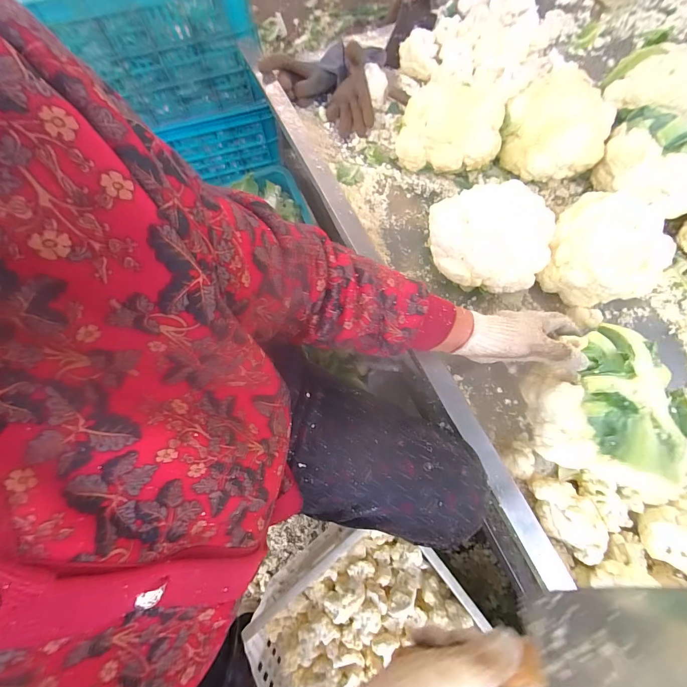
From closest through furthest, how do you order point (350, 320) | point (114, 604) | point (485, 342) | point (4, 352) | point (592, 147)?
1. point (4, 352)
2. point (114, 604)
3. point (350, 320)
4. point (485, 342)
5. point (592, 147)

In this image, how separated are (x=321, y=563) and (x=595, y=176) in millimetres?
842

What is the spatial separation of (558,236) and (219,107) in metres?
0.823

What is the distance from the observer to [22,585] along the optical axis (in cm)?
13.6

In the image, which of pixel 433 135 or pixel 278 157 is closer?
pixel 433 135

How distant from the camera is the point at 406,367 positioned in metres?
0.688

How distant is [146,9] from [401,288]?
2.529ft

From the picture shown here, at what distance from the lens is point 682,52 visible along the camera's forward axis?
570mm

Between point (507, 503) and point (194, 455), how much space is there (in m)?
0.400

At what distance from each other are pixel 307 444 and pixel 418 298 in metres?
0.217

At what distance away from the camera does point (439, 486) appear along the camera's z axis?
381 mm

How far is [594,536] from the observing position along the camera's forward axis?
41.5 centimetres

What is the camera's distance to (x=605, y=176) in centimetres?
60.6

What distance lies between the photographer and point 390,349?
1.325 ft

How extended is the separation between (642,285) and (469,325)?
1.035 ft

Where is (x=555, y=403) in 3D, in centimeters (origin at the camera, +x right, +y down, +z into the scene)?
(25.2, 7.2, 40.4)

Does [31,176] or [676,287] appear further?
[676,287]

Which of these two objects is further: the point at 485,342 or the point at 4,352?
the point at 485,342

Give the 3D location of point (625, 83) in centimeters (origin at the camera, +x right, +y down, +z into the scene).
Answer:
(51.3, -47.2, 61.9)

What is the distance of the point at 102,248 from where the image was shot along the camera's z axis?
13.4 centimetres

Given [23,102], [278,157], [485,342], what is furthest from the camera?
[278,157]

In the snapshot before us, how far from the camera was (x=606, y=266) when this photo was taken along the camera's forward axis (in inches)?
18.82

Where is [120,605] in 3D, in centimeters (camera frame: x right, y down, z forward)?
(-11.2, 13.1, 17.0)
